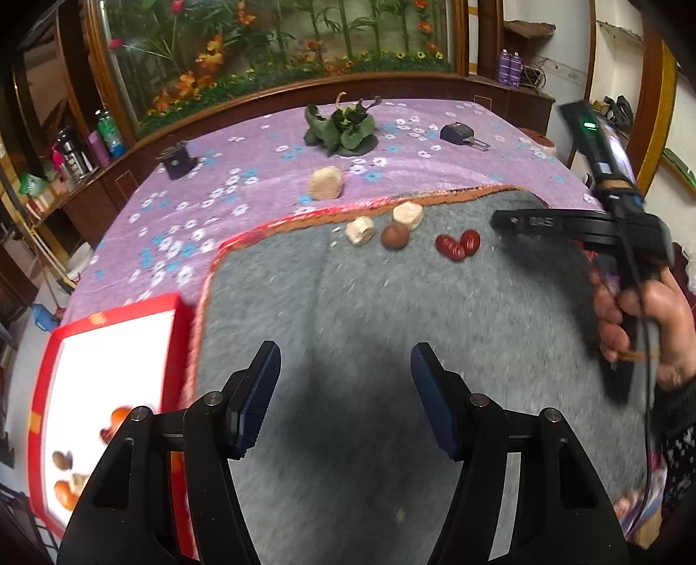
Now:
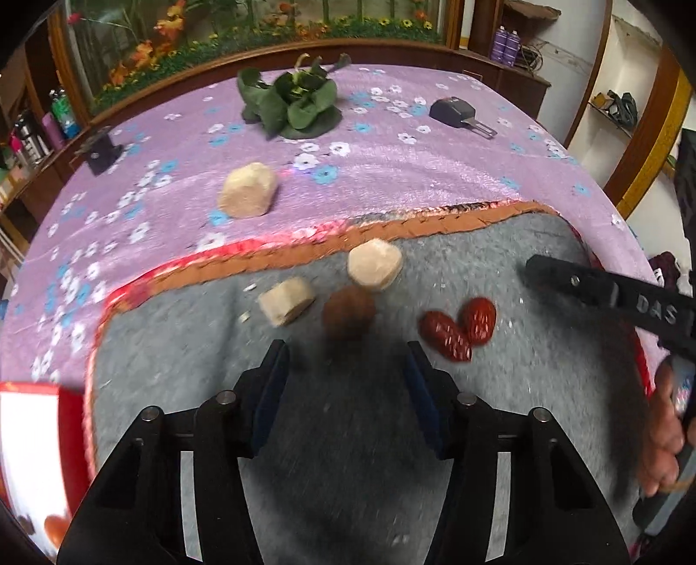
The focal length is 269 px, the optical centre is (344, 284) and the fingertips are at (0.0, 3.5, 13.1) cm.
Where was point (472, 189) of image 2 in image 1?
[468, 182]
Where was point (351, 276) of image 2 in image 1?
[395, 219]
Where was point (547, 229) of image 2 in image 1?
[518, 199]
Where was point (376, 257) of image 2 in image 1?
[408, 209]
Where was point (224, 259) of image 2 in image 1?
[318, 216]
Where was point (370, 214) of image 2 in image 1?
[403, 193]
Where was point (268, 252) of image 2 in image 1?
[345, 212]
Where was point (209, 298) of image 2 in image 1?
[310, 235]
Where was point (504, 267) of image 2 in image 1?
[488, 220]
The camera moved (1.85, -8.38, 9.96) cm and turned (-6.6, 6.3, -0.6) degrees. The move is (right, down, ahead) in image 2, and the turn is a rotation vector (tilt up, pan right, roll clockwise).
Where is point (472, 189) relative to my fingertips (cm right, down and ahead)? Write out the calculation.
Same point in image 1: (468, 182)
Lens distortion: too large to triangulate
Depth ≈ 20.1 cm
Right of the camera ≈ 10.9 cm
Down from the camera ≈ -8.1 cm
Offset = (right, down, depth) - fingertips = (10.9, -8.1, 20.1) - (0.0, 3.5, 13.1) = (10.9, -11.6, 7.0) cm
If I closed now, would that point be between the fingertips? no
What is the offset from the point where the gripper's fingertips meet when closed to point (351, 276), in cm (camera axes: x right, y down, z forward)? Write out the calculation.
Same point in image 1: (395, 219)
Lens distortion: small
Corrected for the turn = (395, 219) rotated by (6.6, -6.3, 0.6) degrees = (367, 187)
Disparity in y = 187 - 276 = -89 px
Pixels from centre = 187 - 284 = -97 px
Depth = (focal length × move down - pixels from centre × move ahead) / disparity = (269 × (-8.38) - (-97) × 9.96) / (-89) = (-2254.22 - (-966.12)) / (-89) = -1288.1 / (-89) = 14.5 cm
Right of the camera = (x - centre x) × depth / focal length = (351 - 344) × 14.5 / 269 = 0.4 cm
Down from the camera = (y - centre y) × depth / focal length = (276 - 284) × 14.5 / 269 = -0.4 cm
Offset = (right, down, depth) - fingertips = (0.4, -0.4, 14.5) - (0.0, 3.5, 13.1) = (0.4, -3.9, 1.4) cm
If I closed now, would that point be between the fingertips? no
